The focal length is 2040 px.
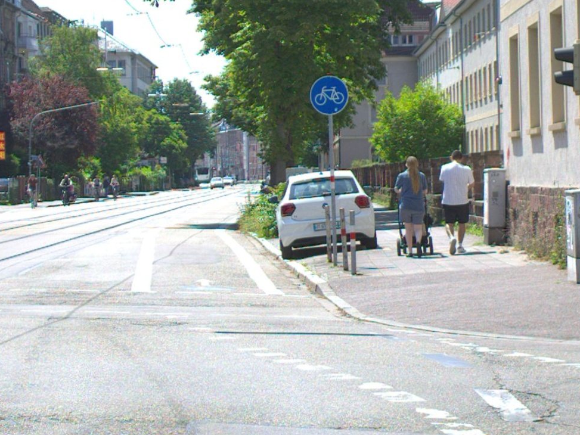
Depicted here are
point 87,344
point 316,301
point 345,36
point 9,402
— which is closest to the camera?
point 9,402

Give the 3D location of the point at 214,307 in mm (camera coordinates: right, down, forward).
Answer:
(-872, 1035, 23560)

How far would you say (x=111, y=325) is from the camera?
20.4 metres

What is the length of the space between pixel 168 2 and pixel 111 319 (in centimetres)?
4590

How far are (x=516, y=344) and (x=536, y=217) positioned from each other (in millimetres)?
13381

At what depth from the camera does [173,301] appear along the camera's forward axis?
24368 mm

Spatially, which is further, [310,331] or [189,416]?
[310,331]

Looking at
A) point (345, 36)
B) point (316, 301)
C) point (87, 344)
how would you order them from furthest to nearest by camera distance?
point (345, 36), point (316, 301), point (87, 344)

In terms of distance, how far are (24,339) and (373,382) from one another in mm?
4990

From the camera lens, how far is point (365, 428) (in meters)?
12.4

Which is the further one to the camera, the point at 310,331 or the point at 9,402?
the point at 310,331

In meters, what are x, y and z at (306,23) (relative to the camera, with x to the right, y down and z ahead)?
(0.41, -4.84, 51.36)

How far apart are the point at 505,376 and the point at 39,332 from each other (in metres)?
5.78

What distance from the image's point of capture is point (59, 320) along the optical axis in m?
21.1

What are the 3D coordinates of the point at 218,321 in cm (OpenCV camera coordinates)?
(-74, 108, 2126)

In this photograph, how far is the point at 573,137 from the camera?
2835 centimetres

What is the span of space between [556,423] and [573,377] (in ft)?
8.09

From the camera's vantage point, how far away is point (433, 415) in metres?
12.8

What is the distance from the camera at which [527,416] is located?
13063mm

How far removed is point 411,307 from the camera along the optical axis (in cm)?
2350

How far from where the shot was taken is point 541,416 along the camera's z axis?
13.0 metres

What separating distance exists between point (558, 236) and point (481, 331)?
9.30 metres

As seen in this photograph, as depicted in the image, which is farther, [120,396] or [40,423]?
[120,396]
